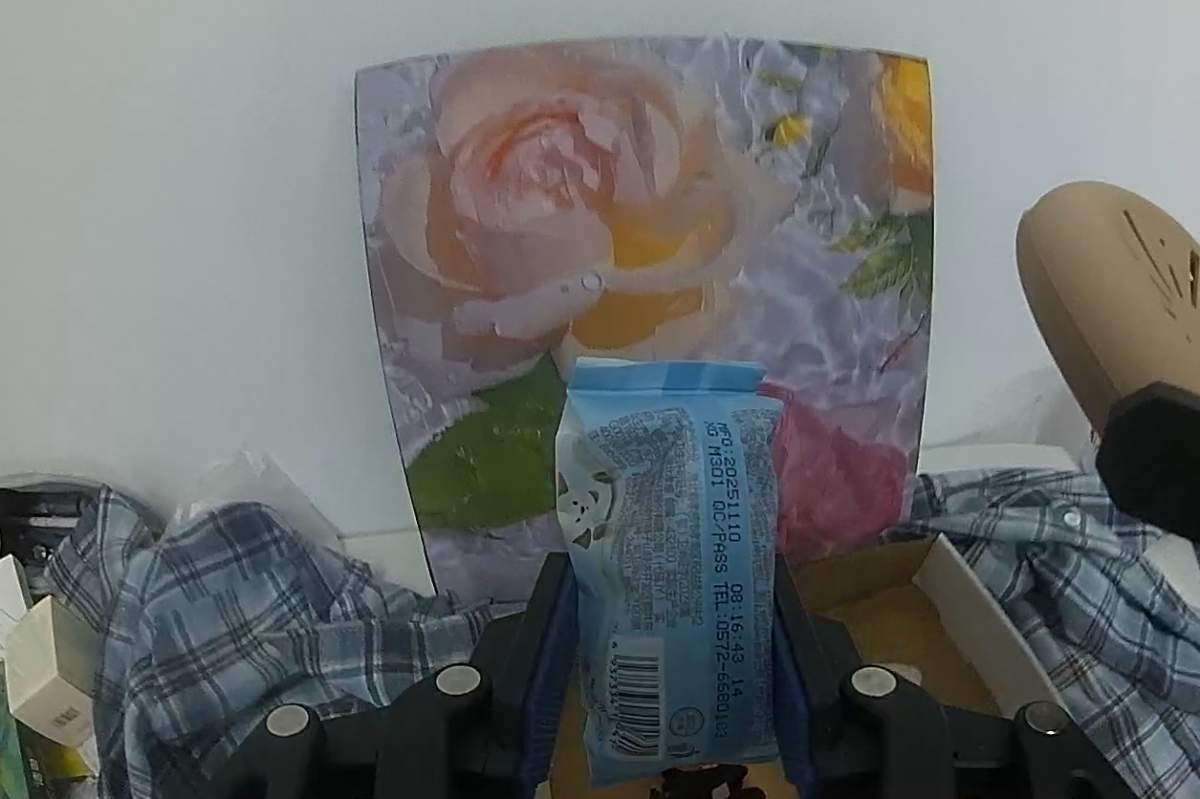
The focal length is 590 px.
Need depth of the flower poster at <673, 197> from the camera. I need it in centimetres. The camera is 26.4 cm from the flower poster at <673, 197>.
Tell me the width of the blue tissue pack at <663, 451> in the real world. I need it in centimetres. 3.3 cm wide.
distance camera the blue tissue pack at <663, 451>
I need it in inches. Its depth is about 3.8 in.
